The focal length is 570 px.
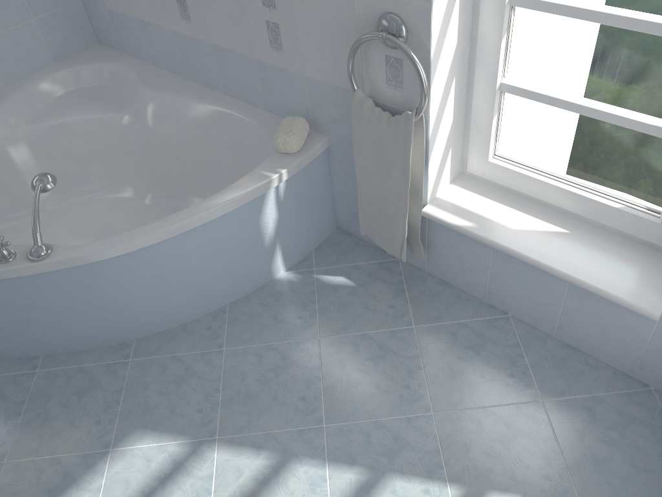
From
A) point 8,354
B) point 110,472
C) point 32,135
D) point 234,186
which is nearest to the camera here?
point 110,472

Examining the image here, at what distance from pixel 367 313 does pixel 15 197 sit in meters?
1.69

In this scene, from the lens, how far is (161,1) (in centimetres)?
229

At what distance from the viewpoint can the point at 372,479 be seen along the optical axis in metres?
1.62

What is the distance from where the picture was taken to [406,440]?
1.70m

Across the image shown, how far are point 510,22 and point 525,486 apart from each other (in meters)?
1.27

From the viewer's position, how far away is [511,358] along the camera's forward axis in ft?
6.10

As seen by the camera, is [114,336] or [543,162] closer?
[543,162]

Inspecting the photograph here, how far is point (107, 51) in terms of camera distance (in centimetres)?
281

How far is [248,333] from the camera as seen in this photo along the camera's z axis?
204cm

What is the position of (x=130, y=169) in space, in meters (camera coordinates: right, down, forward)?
(-0.92, -0.36, 2.62)

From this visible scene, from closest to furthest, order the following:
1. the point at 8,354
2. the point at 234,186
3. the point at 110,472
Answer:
the point at 110,472
the point at 234,186
the point at 8,354

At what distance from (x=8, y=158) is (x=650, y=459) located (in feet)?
8.71

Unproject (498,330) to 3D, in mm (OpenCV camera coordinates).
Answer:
(566, 277, 1943)

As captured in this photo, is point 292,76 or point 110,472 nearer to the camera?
point 110,472

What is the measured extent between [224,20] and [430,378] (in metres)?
1.45

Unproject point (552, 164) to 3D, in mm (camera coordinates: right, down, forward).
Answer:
(678, -256, 1754)

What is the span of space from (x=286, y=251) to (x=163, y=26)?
3.58 ft

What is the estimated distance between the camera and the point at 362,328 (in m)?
2.01

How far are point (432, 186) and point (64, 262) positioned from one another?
1.19 m

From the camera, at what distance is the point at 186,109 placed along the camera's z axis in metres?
2.40

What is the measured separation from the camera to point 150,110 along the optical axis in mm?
2458

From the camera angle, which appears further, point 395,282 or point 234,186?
point 395,282
